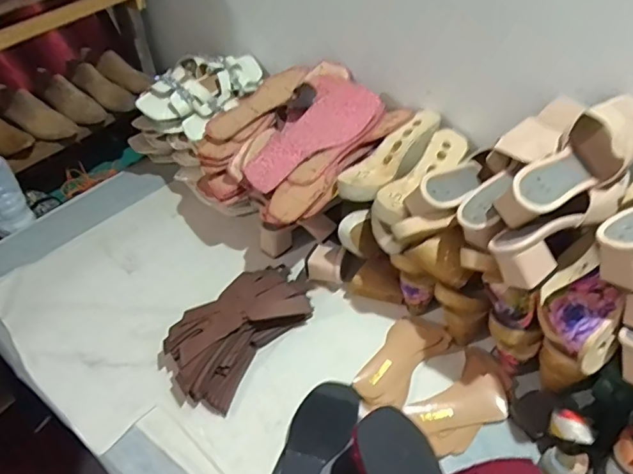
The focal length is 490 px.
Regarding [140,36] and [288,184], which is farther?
[140,36]

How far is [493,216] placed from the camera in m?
0.613

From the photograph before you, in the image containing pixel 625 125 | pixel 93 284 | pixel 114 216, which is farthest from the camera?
pixel 114 216

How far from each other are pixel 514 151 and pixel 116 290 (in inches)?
27.00

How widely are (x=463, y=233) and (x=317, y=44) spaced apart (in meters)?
0.591

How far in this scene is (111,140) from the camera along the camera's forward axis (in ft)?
4.048

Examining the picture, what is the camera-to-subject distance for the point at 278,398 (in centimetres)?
73.1

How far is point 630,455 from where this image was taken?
1.870ft

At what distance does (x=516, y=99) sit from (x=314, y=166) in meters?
0.401

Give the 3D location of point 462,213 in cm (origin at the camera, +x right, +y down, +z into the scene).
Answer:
(19.1, -3.1, 64.5)

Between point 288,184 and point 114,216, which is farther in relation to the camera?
point 114,216

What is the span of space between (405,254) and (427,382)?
0.197 metres

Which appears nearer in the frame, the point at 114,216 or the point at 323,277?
the point at 323,277

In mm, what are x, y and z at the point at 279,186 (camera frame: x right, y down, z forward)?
(-60, -84, 811)

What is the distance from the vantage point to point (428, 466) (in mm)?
581

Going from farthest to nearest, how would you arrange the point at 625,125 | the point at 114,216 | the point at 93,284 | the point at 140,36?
the point at 140,36 → the point at 114,216 → the point at 93,284 → the point at 625,125

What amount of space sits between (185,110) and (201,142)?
0.128 metres

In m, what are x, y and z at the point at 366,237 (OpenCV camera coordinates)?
(0.081, 0.002, 0.798)

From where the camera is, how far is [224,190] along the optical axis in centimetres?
86.3

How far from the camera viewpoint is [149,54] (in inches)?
52.22

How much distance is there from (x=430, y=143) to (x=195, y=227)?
1.581ft

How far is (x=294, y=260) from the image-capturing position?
3.092 ft

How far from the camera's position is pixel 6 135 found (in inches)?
39.48
